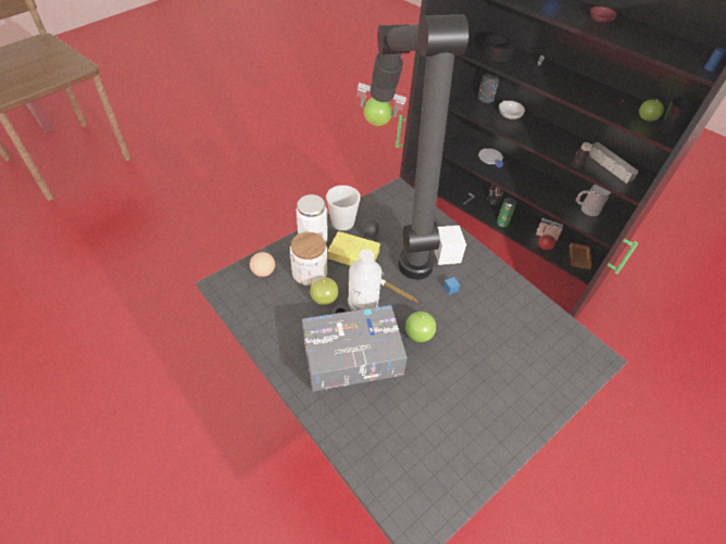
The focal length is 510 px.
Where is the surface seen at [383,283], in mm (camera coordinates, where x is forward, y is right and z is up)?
(1209, 48, -28)

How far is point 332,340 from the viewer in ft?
3.37

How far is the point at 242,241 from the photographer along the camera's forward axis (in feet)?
7.06

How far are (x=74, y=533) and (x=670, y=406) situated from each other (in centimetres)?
191.2

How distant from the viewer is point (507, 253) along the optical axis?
217.1 centimetres

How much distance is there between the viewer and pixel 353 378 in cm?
102.9

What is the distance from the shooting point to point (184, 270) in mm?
2039

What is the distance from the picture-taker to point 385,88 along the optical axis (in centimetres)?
132.1

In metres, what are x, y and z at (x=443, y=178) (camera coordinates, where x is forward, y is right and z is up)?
(2.444, 0.389, 0.449)

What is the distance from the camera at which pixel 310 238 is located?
1.16 meters

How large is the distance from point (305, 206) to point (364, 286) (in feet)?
0.84

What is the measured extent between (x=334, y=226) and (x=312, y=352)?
1.383 ft

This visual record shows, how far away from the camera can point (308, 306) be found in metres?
1.17

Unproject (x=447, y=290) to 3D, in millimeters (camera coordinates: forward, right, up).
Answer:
(1205, 200, -44)

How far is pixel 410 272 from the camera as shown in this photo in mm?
1208

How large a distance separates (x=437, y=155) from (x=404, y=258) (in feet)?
0.97

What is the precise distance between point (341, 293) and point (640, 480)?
1171 mm

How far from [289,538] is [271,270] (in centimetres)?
79.8
